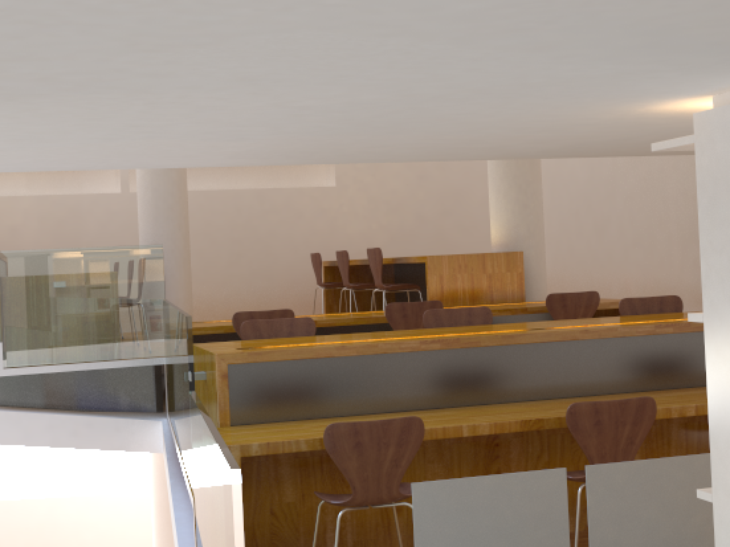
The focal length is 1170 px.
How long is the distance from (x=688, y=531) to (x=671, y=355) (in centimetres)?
224

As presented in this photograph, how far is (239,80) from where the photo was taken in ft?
5.52

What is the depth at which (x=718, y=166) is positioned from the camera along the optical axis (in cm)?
208

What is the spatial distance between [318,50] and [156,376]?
23.0 feet

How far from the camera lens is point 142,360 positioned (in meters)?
7.99

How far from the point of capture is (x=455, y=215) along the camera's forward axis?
1254cm

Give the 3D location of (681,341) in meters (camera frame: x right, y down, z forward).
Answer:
(1.50, 0.32, 5.61)

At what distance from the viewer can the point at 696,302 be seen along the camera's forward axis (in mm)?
9829

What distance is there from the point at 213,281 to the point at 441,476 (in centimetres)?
691

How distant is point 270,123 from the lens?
2.22m

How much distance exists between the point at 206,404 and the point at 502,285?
388cm

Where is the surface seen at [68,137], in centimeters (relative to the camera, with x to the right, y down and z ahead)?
(-58, -27, 227)

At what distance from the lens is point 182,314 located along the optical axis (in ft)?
17.3

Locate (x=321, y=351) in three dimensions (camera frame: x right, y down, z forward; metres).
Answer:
(-0.19, 0.34, 5.11)

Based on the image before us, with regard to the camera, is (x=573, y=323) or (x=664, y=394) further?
(x=573, y=323)

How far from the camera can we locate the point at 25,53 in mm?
1400

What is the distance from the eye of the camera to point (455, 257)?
865 centimetres

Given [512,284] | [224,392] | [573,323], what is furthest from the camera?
[512,284]

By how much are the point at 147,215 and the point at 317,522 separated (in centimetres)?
564

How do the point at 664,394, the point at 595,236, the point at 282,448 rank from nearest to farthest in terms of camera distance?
the point at 282,448 → the point at 664,394 → the point at 595,236

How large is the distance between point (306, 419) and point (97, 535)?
7.09 meters

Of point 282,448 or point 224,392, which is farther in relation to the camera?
point 224,392
